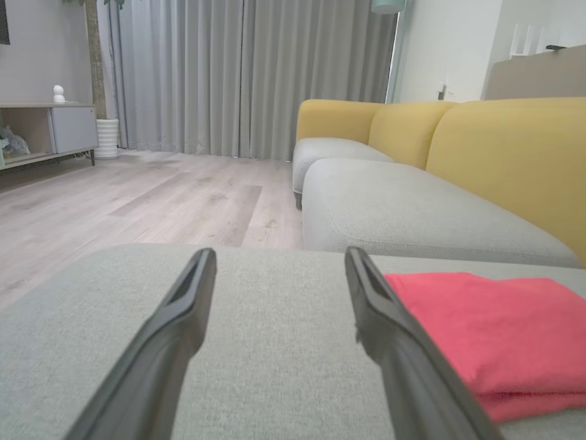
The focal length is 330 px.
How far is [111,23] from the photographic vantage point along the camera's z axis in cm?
331.6

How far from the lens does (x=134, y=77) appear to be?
11.411 ft

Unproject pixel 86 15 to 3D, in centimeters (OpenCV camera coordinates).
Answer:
(-175.1, -173.6, 269.2)

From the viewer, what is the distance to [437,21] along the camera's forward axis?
2.439 meters

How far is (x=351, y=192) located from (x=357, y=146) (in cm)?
144.2

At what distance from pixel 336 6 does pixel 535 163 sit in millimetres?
3125

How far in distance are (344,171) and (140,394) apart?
121.1 cm

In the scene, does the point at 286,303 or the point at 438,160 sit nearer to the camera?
the point at 286,303

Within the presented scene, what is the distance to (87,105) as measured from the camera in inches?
98.09

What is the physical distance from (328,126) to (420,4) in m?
1.267

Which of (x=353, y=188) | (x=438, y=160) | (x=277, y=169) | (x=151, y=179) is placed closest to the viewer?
(x=353, y=188)

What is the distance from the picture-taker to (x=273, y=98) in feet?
11.755

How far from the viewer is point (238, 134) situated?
368.2 cm

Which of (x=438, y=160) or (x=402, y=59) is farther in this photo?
(x=402, y=59)

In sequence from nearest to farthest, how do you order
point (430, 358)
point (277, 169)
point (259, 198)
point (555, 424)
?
point (430, 358)
point (555, 424)
point (259, 198)
point (277, 169)

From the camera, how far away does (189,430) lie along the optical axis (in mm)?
204

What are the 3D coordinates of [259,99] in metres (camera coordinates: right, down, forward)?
(-0.369, -1.304, 3.578)

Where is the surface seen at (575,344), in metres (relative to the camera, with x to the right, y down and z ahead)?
(0.224, 0.099, 0.258)

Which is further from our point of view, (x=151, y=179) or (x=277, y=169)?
(x=277, y=169)

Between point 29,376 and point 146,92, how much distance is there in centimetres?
387.8

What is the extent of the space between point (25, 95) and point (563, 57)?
10.374 ft

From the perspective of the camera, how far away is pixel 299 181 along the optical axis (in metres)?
1.951

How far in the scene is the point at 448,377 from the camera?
0.205 ft
